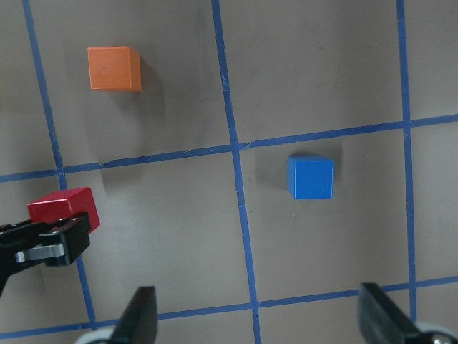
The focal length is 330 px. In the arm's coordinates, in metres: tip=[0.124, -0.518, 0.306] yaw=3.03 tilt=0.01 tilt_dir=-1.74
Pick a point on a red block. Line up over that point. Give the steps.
Red block: pixel (66, 203)
Going straight down, the gripper lands at: (239, 190)
Gap right in the picture ~ -0.190 m
Gap up in the picture ~ 0.007 m, after correcting for the viewing angle (in raw pixels, the point is below the landing spot)
Picture right, in the arm's axes = (cos(yaw), sin(yaw)) = (cos(3.03), sin(3.03)) = (-0.994, 0.111)
Picture up, in the arm's axes = (-sin(yaw), cos(yaw)) = (-0.111, -0.994)
Move = gap right * picture right + gap up * picture up = -0.190 * (-0.994, 0.111) + 0.007 * (-0.111, -0.994) = (0.188, -0.028) m
Target = tip + move = (0.124, -0.518) + (0.188, -0.028) = (0.312, -0.546) m
Distance to move = sqrt(0.188**2 + (-0.028)**2) = 0.190 m
Lined up to begin with (within 0.02 m)? 0.190 >= 0.02, so no
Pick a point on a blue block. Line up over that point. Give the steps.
Blue block: pixel (310, 173)
Going straight down, the gripper lands at: (239, 190)
Gap right in the picture ~ 0.087 m
Gap up in the picture ~ 0.028 m
Picture right, in the arm's axes = (cos(yaw), sin(yaw)) = (cos(3.03), sin(3.03)) = (-0.994, 0.111)
Picture up, in the arm's axes = (-sin(yaw), cos(yaw)) = (-0.111, -0.994)
Move = gap right * picture right + gap up * picture up = 0.087 * (-0.994, 0.111) + 0.028 * (-0.111, -0.994) = (-0.090, -0.018) m
Target = tip + move = (0.124, -0.518) + (-0.090, -0.018) = (0.034, -0.536) m
Distance to move = sqrt((-0.090)**2 + (-0.018)**2) = 0.092 m
Lined up to begin with (within 0.02 m)? 0.092 >= 0.02, so no
